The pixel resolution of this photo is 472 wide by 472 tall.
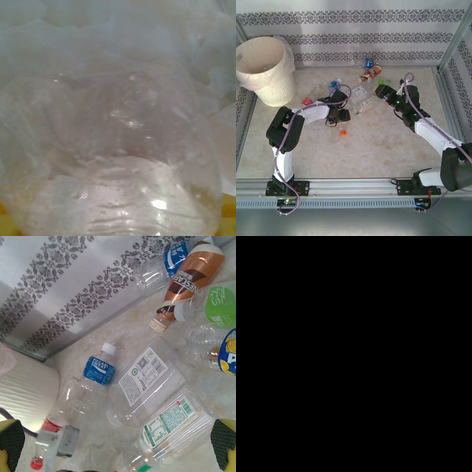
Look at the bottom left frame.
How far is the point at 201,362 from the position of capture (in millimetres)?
280

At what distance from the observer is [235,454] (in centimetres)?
7.7

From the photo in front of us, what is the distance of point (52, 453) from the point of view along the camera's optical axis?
0.293 m

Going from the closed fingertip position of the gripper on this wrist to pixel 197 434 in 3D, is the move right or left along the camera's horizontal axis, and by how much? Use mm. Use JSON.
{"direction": "right", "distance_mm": 93}

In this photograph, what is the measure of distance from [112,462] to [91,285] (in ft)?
1.350

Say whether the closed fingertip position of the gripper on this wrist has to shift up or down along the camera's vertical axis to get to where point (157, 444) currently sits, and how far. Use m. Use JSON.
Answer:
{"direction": "down", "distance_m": 0.074}

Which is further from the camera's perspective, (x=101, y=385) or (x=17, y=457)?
(x=101, y=385)

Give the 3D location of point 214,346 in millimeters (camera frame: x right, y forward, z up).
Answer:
(117, 234, 9)

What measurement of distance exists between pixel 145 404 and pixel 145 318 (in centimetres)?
22.4

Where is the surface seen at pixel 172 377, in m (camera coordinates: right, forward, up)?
(0.078, 0.275, -0.033)

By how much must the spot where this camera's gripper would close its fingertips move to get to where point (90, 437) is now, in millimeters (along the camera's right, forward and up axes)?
(-59, 322, -144)

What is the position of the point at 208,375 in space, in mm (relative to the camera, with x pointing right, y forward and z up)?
(133, 283, -31)

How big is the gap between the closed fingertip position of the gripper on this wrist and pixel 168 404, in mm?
169

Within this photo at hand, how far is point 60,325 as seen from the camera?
665 mm

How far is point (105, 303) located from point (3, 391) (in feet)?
1.181

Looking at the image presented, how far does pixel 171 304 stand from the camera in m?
0.346

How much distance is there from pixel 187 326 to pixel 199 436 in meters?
0.185

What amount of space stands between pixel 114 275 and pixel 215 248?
236mm

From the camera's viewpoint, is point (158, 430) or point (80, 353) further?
point (80, 353)

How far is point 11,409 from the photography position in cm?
51.5

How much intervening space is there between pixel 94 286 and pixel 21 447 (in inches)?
18.61

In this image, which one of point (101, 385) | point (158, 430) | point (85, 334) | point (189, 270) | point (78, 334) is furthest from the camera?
point (78, 334)

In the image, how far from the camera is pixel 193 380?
297 mm

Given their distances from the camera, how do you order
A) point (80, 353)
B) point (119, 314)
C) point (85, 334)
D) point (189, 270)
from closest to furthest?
point (189, 270) → point (119, 314) → point (80, 353) → point (85, 334)

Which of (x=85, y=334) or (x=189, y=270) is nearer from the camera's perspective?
(x=189, y=270)

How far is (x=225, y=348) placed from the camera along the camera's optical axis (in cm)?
22.0

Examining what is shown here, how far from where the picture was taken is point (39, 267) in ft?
1.543
